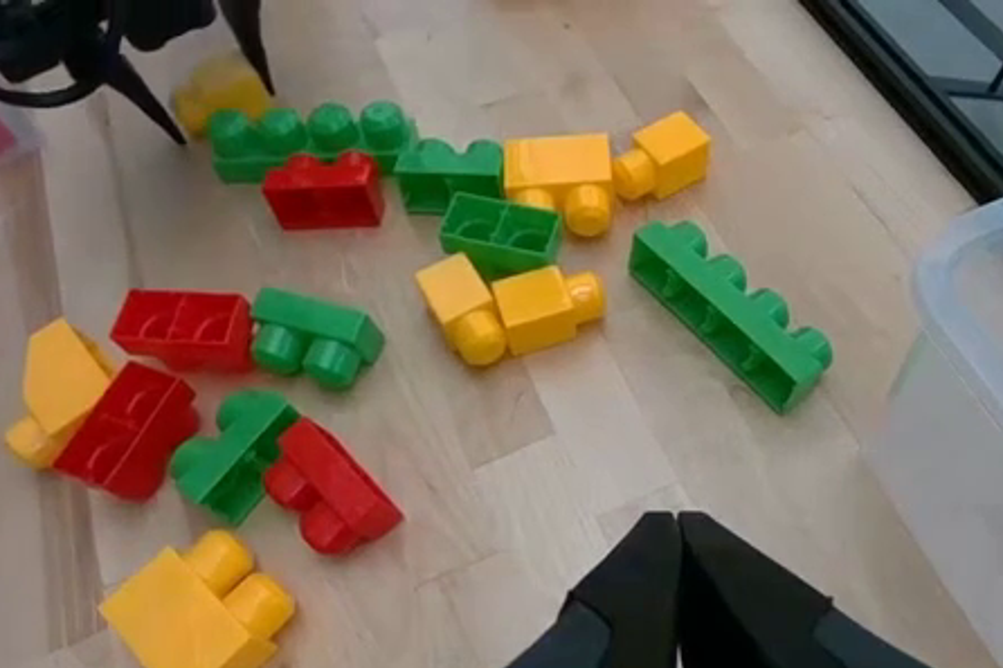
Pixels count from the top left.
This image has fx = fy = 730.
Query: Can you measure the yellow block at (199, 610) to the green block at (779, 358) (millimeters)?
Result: 295
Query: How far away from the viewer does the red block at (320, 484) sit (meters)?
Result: 0.342
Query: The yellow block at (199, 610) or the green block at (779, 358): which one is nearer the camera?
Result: yellow block
